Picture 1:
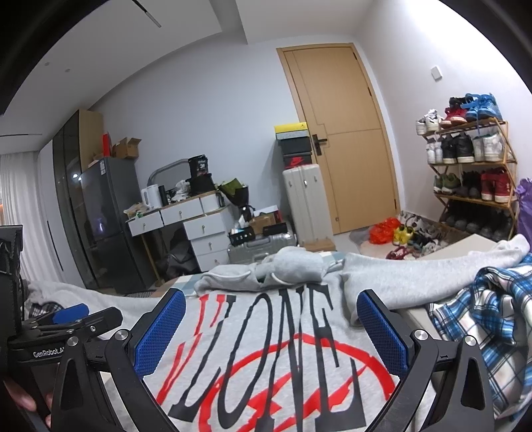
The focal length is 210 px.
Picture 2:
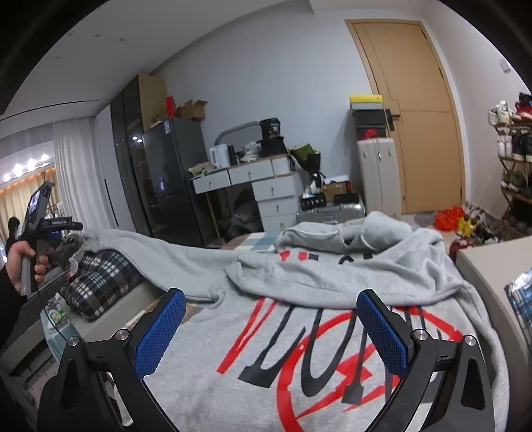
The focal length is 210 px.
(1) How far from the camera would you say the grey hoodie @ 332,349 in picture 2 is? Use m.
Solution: The depth is 0.23 m.
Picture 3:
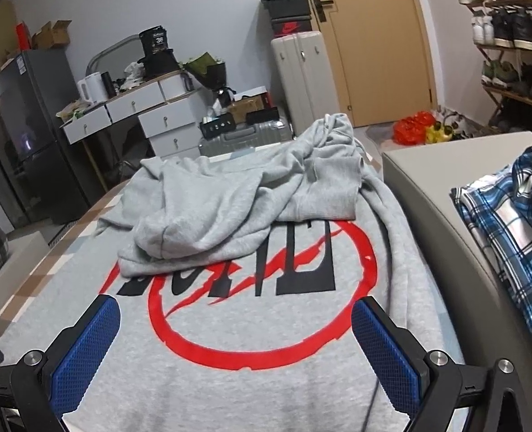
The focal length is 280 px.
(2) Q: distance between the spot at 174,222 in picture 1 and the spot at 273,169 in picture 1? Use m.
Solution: Somewhere around 1.03 m.
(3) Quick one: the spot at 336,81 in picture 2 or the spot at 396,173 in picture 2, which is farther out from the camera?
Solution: The spot at 336,81 in picture 2 is more distant.
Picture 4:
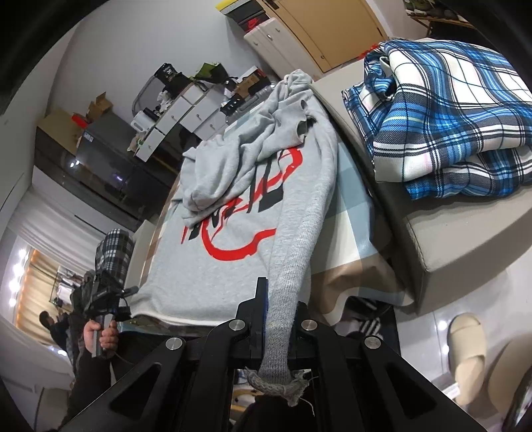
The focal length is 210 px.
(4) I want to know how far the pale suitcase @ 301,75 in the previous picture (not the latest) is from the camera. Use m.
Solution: About 1.35 m.
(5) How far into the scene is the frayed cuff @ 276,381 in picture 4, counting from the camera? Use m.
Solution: Maybe 0.07 m.
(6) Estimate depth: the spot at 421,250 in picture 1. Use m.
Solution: I'd say 1.08 m.
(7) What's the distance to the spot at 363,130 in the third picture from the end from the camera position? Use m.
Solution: The depth is 1.34 m.
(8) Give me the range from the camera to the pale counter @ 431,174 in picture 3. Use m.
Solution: Its depth is about 0.31 m.
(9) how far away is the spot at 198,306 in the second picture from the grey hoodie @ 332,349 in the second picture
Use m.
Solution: roughly 0.29 m
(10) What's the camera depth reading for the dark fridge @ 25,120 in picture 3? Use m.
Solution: I'd say 1.37 m.
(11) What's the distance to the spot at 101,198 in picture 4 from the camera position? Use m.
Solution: It's about 2.11 m away.
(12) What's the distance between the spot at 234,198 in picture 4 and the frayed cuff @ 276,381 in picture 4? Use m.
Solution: Somewhere around 0.33 m.
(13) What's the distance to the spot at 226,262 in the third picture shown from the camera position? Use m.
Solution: Approximately 0.35 m.
